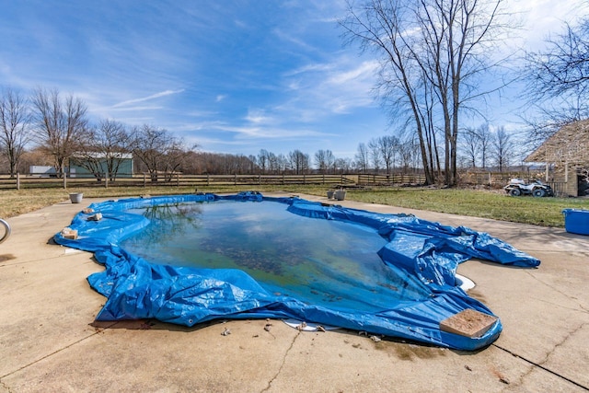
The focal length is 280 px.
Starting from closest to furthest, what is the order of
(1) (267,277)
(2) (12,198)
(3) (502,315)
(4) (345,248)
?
(3) (502,315) < (1) (267,277) < (4) (345,248) < (2) (12,198)

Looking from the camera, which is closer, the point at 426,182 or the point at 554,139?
the point at 554,139

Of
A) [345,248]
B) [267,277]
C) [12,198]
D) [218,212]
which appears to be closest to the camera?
[267,277]

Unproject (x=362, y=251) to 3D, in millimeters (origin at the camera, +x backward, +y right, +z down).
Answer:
(-4734, 1153, 941)

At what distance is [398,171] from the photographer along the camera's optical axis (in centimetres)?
4791

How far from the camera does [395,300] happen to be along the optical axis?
2.83m

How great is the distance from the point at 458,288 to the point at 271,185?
63.2ft

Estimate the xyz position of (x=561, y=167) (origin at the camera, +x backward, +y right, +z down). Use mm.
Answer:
(-9648, 9283, -991)

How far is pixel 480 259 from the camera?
3.94 metres

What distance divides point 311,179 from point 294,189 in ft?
17.6

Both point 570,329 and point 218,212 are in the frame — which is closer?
point 570,329

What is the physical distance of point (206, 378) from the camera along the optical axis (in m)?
1.58

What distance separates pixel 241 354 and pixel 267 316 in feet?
1.57

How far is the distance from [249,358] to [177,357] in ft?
1.52

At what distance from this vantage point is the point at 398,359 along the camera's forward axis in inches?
69.3

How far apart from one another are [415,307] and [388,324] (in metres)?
0.35

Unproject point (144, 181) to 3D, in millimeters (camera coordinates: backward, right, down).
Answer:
(-17578, -9461, -932)

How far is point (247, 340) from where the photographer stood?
1960 mm

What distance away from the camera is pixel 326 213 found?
8320mm

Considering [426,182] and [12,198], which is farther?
[426,182]

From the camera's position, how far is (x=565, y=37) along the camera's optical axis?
654 cm

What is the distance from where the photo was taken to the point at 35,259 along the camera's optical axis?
12.3ft

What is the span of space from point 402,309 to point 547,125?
7642mm
